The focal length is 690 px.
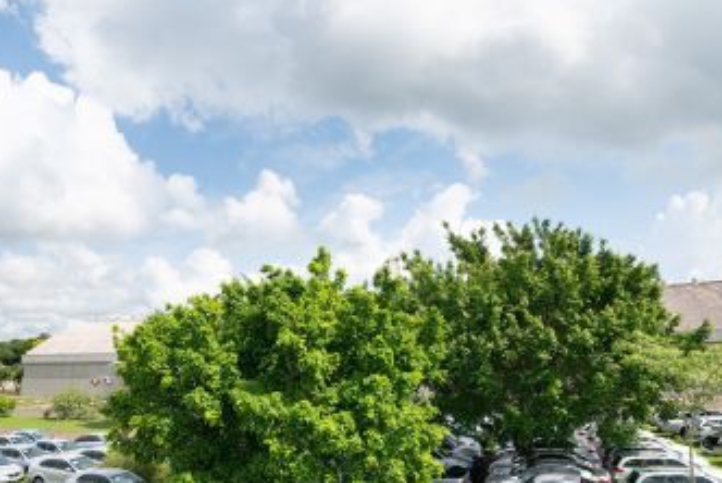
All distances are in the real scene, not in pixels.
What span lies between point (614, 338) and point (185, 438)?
48.4ft

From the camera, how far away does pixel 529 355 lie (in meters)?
24.4

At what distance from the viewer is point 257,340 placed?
18302 millimetres

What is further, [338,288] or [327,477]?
[338,288]

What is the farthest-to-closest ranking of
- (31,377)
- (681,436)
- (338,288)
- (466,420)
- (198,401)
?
(31,377)
(681,436)
(466,420)
(338,288)
(198,401)

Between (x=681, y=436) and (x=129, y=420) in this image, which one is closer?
(x=129, y=420)

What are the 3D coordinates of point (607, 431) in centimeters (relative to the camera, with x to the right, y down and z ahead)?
(844, 663, 2460)

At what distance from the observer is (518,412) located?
2432 centimetres

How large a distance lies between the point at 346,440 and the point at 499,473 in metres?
11.3

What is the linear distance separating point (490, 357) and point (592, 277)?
15.1 feet

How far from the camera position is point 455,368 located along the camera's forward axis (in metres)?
25.1

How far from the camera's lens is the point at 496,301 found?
25.0 metres

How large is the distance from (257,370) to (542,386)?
1113 cm

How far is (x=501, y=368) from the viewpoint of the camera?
25050 millimetres

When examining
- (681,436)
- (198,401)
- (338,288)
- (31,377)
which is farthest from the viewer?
(31,377)

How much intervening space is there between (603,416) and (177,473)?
1503 centimetres

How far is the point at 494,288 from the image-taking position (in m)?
25.5

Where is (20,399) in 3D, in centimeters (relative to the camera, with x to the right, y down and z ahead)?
(-3657, 1707, 7093)

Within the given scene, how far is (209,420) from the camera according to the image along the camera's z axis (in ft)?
53.4

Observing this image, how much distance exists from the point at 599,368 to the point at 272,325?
1195 centimetres

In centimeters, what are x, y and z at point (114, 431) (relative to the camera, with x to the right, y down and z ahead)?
(-706, 547, 1908)

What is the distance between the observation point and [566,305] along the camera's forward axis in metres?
24.6
